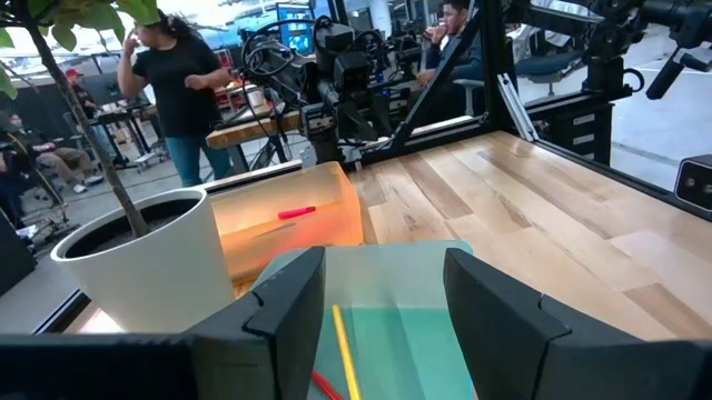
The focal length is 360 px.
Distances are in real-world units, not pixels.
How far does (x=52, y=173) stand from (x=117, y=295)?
5.309 m

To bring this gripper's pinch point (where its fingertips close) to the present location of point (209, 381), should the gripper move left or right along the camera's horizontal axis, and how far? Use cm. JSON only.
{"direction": "left", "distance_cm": 2.5}

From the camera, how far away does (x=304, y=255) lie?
9.9 cm

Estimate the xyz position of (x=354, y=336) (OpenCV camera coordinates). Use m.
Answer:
(-0.004, 0.120, 0.324)

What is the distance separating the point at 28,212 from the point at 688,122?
6189 millimetres

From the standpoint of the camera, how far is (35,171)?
3.771 metres

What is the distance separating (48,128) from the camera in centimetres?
417.6

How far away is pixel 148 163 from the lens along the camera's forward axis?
5228 mm

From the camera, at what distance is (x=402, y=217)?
0.508 metres

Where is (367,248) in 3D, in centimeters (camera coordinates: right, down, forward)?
(0.8, 4.1, 32.7)

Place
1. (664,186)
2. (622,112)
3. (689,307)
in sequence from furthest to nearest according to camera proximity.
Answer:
1. (622,112)
2. (664,186)
3. (689,307)

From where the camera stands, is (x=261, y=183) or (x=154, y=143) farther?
(x=154, y=143)

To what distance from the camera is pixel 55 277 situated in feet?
9.054

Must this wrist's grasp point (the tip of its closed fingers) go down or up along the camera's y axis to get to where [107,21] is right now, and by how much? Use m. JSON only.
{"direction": "up", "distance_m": 0.177}

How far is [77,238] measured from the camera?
1.096 feet

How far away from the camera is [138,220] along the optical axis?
0.330m

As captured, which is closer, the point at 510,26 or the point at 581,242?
the point at 581,242

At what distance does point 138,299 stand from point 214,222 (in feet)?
0.307

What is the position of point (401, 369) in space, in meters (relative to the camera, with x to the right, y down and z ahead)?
(0.033, 0.130, 0.280)

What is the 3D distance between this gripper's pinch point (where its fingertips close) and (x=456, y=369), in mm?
202

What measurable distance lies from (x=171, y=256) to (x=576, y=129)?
786mm

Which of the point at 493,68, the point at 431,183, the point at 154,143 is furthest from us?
the point at 154,143

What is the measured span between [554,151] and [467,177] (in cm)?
15.3

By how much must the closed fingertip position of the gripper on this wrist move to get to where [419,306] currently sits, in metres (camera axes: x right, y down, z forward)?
(0.047, 0.077, 0.226)

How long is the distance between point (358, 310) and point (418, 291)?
0.210 feet

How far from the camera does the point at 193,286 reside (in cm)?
32.0

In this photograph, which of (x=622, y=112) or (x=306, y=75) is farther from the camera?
(x=622, y=112)
